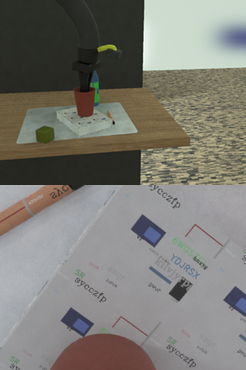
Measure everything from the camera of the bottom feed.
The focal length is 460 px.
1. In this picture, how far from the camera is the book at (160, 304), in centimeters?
21 cm
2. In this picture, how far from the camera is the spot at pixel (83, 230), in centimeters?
22 cm
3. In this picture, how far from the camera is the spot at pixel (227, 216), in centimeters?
22 cm
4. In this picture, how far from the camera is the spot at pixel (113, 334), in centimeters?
21 cm
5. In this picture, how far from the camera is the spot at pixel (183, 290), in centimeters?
20 cm
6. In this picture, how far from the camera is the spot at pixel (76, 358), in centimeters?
18 cm
